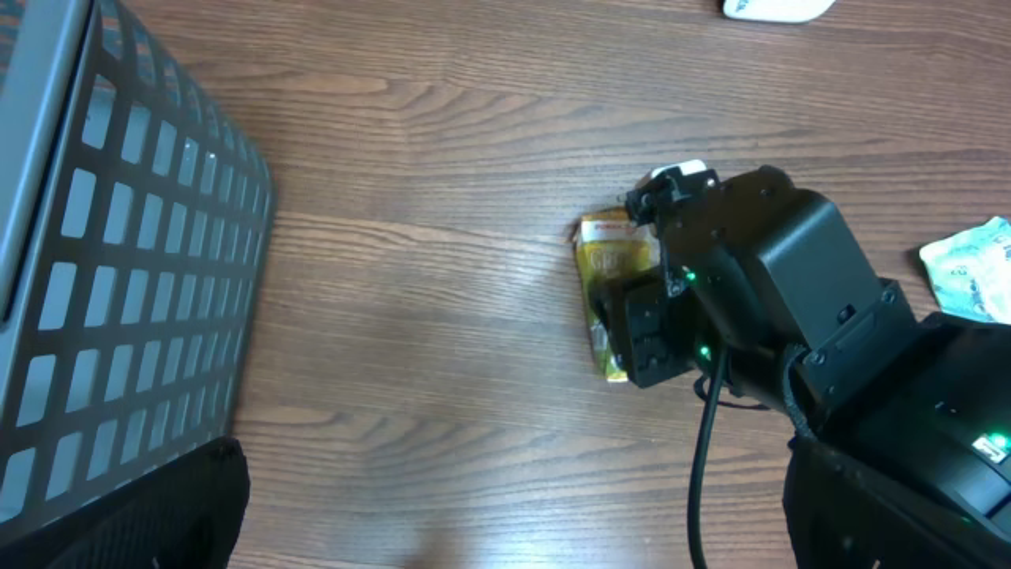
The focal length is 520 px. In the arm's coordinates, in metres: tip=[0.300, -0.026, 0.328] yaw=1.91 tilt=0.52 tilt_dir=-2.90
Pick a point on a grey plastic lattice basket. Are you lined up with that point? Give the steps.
Grey plastic lattice basket: at (138, 199)
Going straight down, the gripper lands at: (483, 351)
Offset right in the picture ≈ -0.161 m
Offset up in the picture ≈ 0.080 m
Picture right, in the arm's axes = (cos(yaw), sin(yaw)) = (cos(1.91), sin(1.91)) = (-0.333, 0.943)
Picture up, in the arm's axes = (-sin(yaw), cos(yaw)) = (-0.943, -0.333)
Move = offset right · picture right + offset up · picture up = -0.161 · (-0.333, 0.943) + 0.080 · (-0.943, -0.333) = (-0.022, -0.178) m
Target = tip + move = (0.300, -0.026) + (-0.022, -0.178) = (0.278, -0.204) m
Length of the move = √((-0.022)² + (-0.178)²) = 0.179 m
Lined up (within 0.02 m)? 0.179 ≥ 0.02, so no
